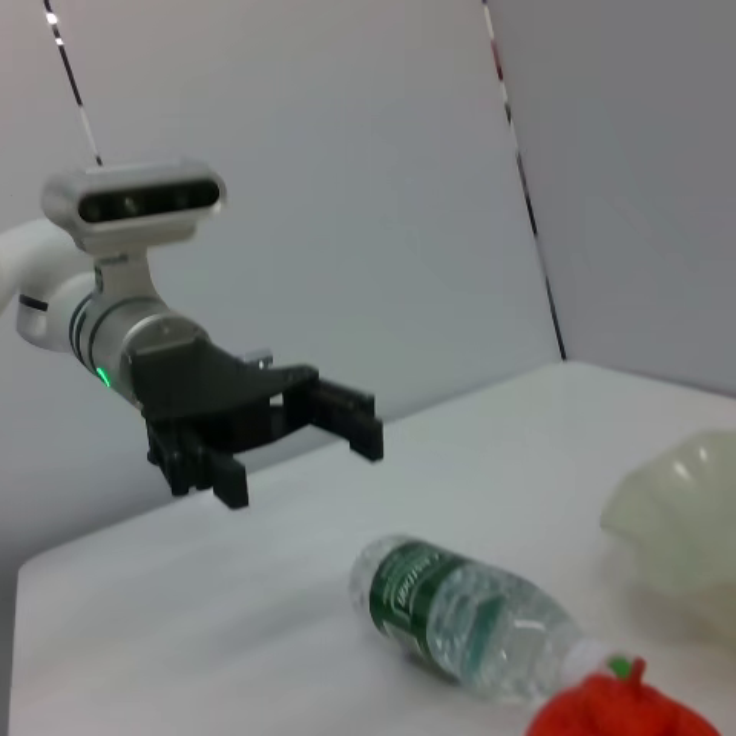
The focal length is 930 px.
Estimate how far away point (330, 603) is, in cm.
62.3
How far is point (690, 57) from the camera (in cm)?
69.0
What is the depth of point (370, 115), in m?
0.913
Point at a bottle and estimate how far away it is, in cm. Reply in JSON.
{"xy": [468, 617], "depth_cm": 46.5}
